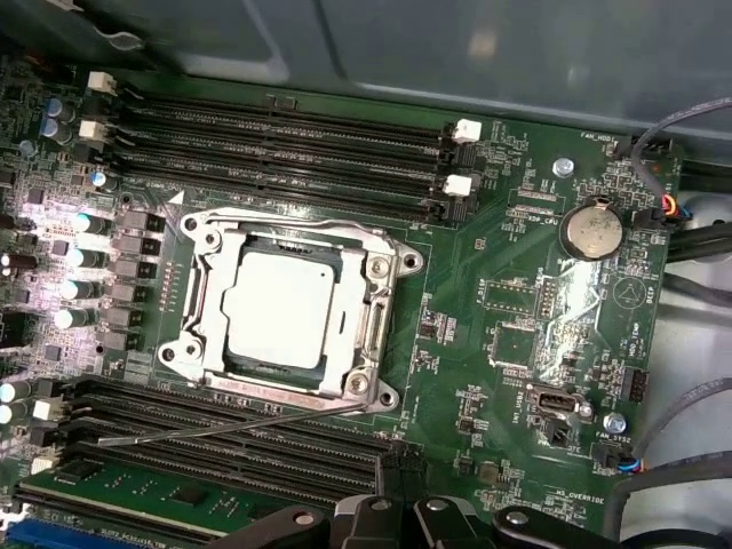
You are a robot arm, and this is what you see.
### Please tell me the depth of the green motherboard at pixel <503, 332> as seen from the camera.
17.8 centimetres.

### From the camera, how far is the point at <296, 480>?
18.2 centimetres.

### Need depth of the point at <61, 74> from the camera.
19.5 centimetres.

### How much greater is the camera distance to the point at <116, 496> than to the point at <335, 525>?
5.9 centimetres.

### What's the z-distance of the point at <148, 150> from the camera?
19.3 centimetres.

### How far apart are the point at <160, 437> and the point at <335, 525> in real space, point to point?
11.4 centimetres.

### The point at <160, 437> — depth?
18.9 centimetres.

